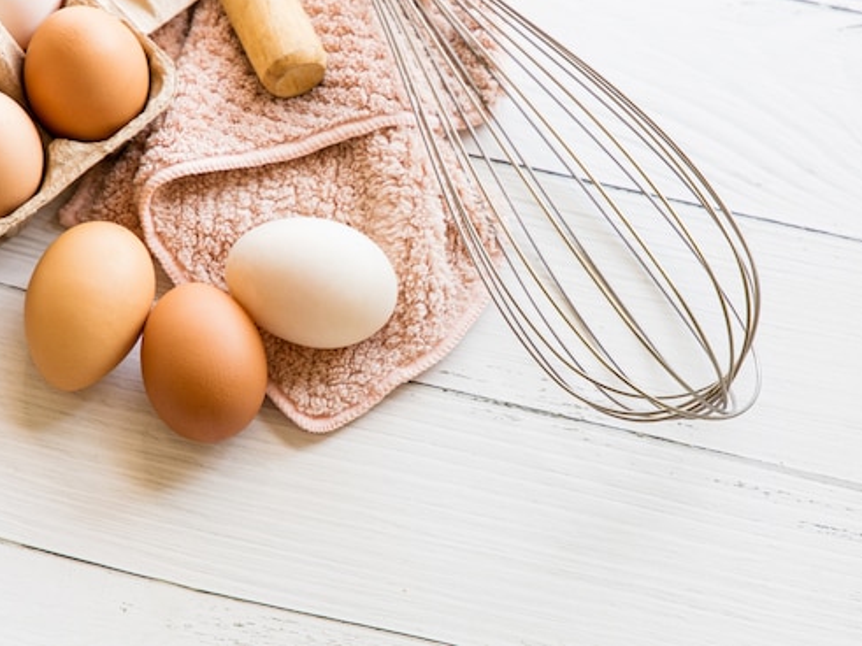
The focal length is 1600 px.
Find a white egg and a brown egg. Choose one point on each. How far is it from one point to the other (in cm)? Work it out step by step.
White egg: pixel (313, 281), depth: about 51.7 cm
Brown egg: pixel (88, 302), depth: about 50.7 cm
Difference across the image: about 7.1 cm
Depth difference = 51.7 - 50.7 = 1.0 cm
Total distance = sqrt(difference across the image^2 + depth difference^2) = sqrt(7.1^2 + 1.0^2) = 7.2 cm
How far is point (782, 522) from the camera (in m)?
0.55
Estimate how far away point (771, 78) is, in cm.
59.4
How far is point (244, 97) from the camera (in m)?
0.56
